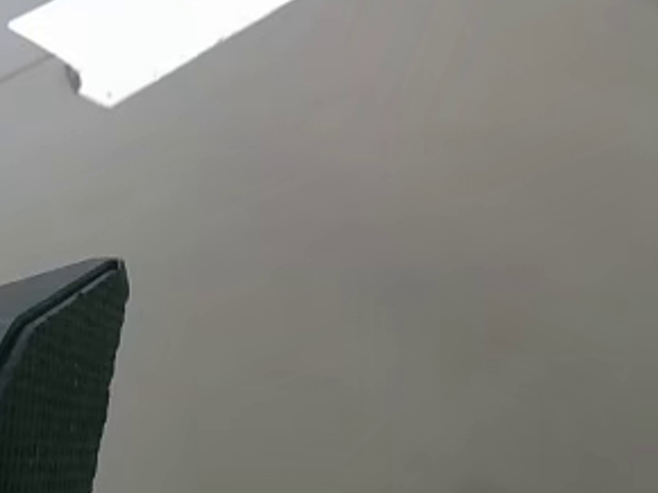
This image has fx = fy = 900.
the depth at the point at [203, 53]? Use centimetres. That's 24.0 cm.
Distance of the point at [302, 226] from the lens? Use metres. About 0.189 m from the camera.
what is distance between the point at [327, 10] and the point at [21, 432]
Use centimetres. It's about 19.7 cm.
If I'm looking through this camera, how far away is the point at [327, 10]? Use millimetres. Roughly 249 mm.
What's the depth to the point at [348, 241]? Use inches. About 7.3 in.
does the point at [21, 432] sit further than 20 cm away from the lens Nope
